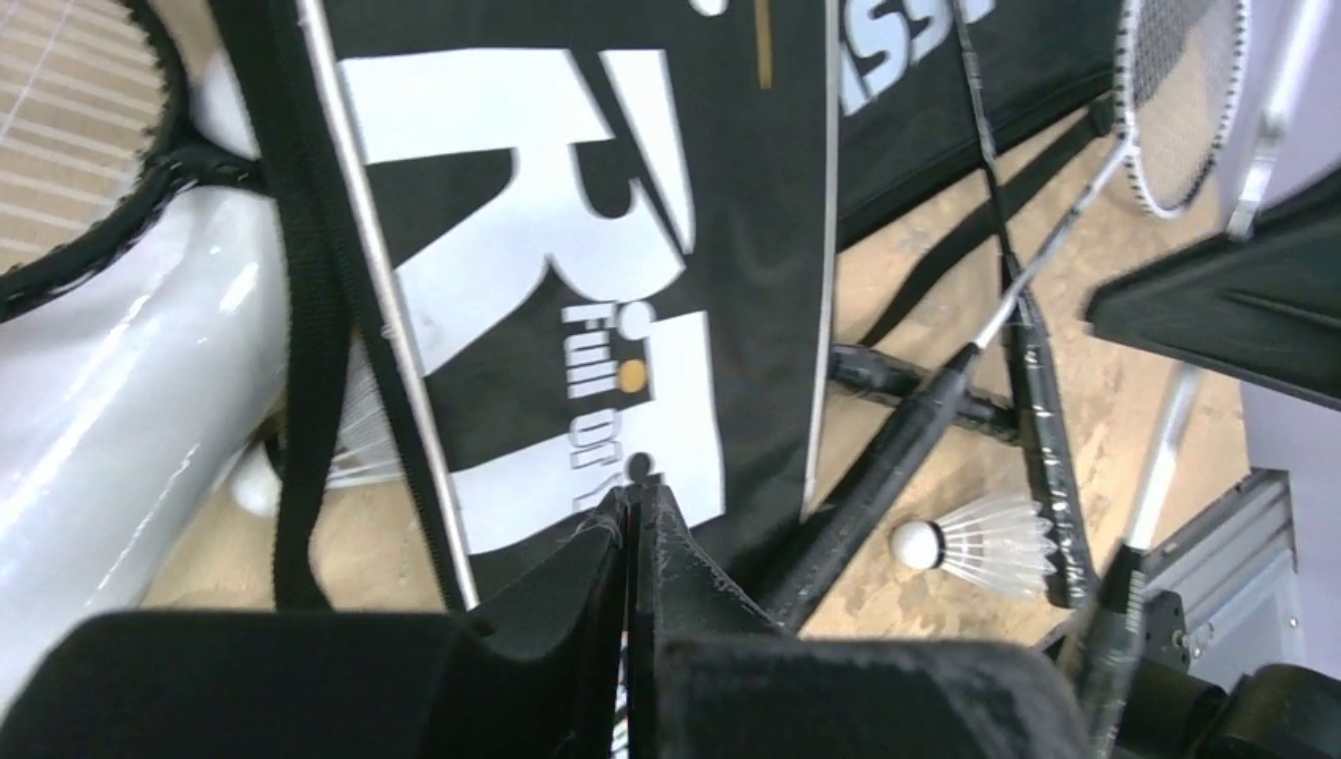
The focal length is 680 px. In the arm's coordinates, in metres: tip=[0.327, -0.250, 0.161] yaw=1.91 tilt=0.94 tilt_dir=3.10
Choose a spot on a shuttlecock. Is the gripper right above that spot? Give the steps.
Shuttlecock: at (984, 541)
Where the gripper would land: (542, 467)
Offset right in the picture ≈ 0.257 m
Offset up in the picture ≈ -0.055 m
Picture right, in the arm's axes = (cos(yaw), sin(yaw)) = (cos(1.91), sin(1.91)) = (-0.333, 0.943)
Picture up, in the arm's axes = (-sin(yaw), cos(yaw)) = (-0.943, -0.333)
Move = offset right · picture right + offset up · picture up = 0.257 · (-0.333, 0.943) + (-0.055) · (-0.943, -0.333) = (-0.034, 0.261) m
Target = tip + move = (0.327, -0.250) + (-0.034, 0.261) = (0.293, 0.011) m
Length of the move = √((-0.034)² + 0.261²) = 0.263 m
Lined up (within 0.02 m)? 0.263 ≥ 0.02, so no
